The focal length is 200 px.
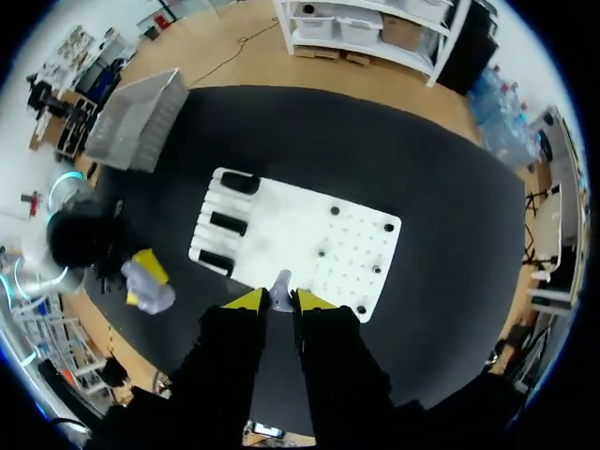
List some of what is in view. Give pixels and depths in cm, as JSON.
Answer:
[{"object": "small pale earbud", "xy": [280, 289], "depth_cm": 10.5}]

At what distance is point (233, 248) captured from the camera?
0.28 m

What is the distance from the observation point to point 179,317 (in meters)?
0.30

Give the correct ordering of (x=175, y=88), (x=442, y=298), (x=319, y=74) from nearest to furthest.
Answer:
(x=442, y=298) < (x=175, y=88) < (x=319, y=74)

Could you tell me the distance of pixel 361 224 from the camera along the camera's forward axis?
0.26 m

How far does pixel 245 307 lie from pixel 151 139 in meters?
0.39

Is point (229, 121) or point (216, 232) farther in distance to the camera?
point (229, 121)

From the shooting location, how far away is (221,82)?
1273 mm

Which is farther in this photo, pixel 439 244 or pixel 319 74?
pixel 319 74

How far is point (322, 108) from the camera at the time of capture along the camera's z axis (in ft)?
0.96

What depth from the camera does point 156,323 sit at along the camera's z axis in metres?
0.30

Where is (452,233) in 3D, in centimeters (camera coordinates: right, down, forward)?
(25.9, 2.4, 23.3)

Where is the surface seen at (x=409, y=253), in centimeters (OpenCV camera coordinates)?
(17.4, 5.0, 24.5)

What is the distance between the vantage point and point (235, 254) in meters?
0.28

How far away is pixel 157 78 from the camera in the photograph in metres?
0.30

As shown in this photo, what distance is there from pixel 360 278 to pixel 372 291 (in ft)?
0.09

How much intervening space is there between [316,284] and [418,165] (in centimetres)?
24.0

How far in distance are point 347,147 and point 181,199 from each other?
0.29 meters
